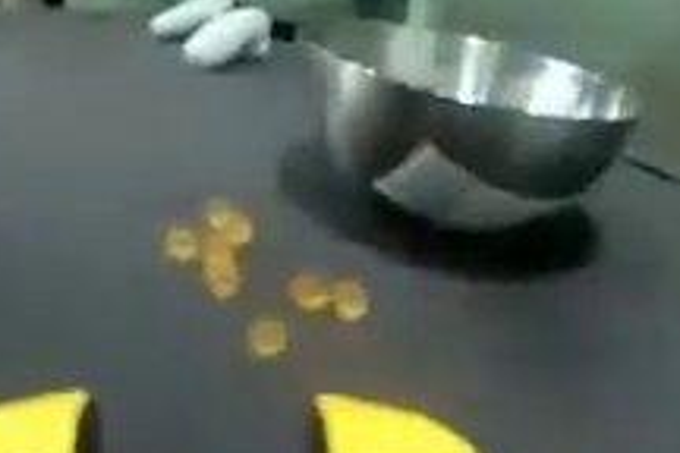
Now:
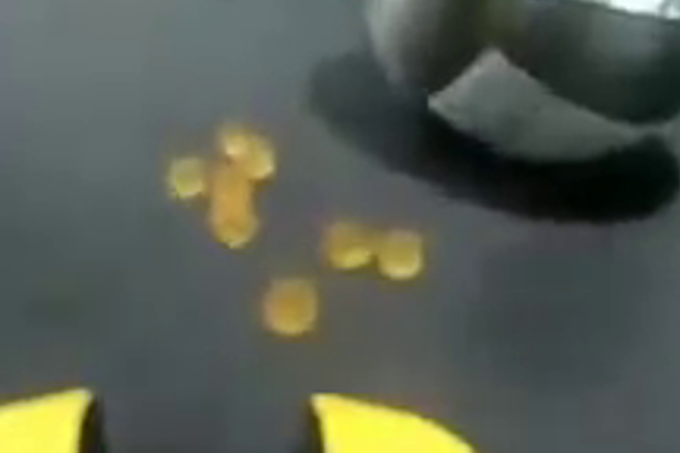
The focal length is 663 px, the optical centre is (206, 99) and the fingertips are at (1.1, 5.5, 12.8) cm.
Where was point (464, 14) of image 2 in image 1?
[404, 115]
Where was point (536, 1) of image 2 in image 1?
[463, 109]
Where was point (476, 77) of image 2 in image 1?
[413, 165]
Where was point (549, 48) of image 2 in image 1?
[474, 144]
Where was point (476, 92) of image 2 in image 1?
[414, 177]
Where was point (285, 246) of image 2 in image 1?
[262, 294]
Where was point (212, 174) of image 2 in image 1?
[203, 240]
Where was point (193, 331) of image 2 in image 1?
[184, 366]
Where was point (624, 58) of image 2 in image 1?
[538, 150]
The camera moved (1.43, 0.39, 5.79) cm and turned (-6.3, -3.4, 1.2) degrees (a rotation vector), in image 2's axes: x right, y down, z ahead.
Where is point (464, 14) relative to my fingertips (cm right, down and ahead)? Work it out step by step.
Same point in image 1: (404, 115)
Lens distortion: too large to triangulate
Estimated depth ≈ 21.5 cm
Right of the camera ≈ 8.9 cm
Down from the camera ≈ -2.9 cm
From the fingertips = (right, down, depth) − fingertips = (8.9, -2.9, 21.5) − (1.1, 5.5, 12.8) = (7.8, -8.4, 8.7) cm
Would the fingertips close on that exact spot? no
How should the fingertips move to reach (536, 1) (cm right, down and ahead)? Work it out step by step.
Same point in image 1: (463, 109)
Lens distortion: too large to triangulate
Estimated depth ≈ 19.5 cm
Right of the camera ≈ 10.7 cm
Down from the camera ≈ -3.2 cm
From the fingertips = (right, down, depth) − fingertips = (10.7, -3.2, 19.5) − (1.1, 5.5, 12.8) = (9.6, -8.7, 6.7) cm
Would the fingertips close on that exact spot? no
